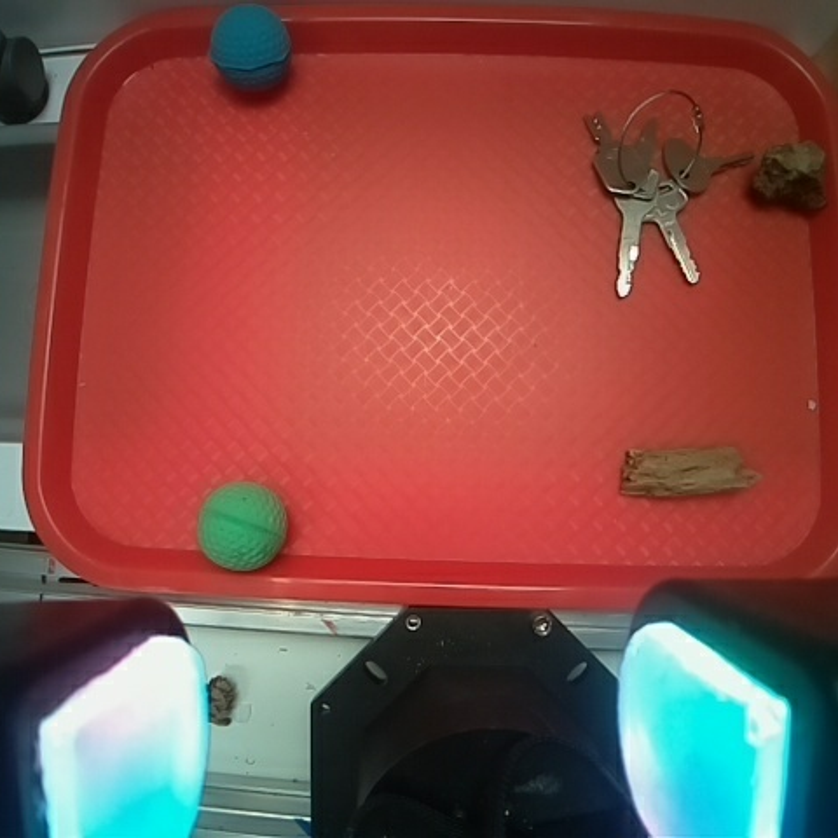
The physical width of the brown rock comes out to 0.034 m.
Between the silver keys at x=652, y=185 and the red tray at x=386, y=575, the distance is 0.240 m.
